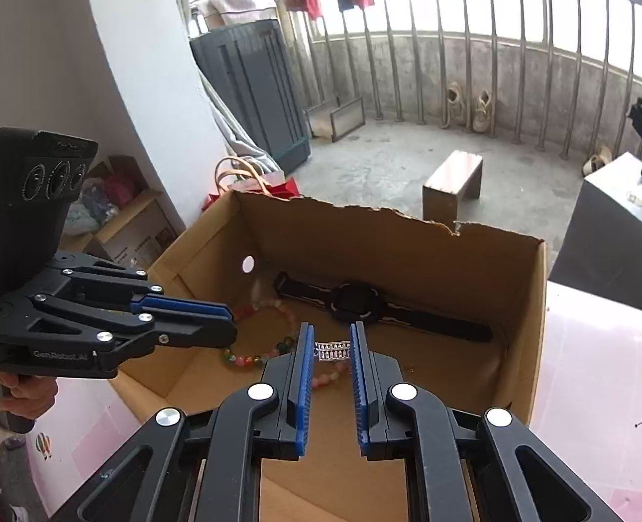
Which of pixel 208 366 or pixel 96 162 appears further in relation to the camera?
pixel 96 162

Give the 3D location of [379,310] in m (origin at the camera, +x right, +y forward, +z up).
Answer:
(0.058, 0.295, -0.049)

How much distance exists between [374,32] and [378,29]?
3.8 centimetres

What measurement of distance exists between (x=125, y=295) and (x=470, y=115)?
1.794 meters

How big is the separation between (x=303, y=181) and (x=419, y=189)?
542mm

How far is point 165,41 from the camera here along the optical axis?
677mm

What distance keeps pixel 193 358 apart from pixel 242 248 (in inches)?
5.39

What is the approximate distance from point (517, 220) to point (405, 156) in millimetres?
642

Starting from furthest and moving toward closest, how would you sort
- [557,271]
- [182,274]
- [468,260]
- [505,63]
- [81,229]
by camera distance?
[505,63] → [81,229] → [557,271] → [182,274] → [468,260]

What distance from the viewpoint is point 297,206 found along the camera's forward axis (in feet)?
0.918

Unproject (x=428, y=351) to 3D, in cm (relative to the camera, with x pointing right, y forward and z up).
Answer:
(10.0, 26.5, -8.5)

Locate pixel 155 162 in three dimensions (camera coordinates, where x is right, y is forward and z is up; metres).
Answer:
(-0.533, 0.835, 0.308)

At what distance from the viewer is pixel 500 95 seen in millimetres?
1238

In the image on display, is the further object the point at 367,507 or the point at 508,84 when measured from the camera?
the point at 508,84

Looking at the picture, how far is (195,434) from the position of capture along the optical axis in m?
0.064

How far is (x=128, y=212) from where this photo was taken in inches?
36.94

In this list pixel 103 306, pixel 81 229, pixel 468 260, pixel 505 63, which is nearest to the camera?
pixel 103 306

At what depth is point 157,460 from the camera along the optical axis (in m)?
0.050

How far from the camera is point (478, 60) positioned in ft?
3.838

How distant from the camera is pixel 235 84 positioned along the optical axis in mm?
1024

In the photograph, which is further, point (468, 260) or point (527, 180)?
point (527, 180)

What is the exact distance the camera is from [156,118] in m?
0.777

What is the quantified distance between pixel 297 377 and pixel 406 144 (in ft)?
5.269
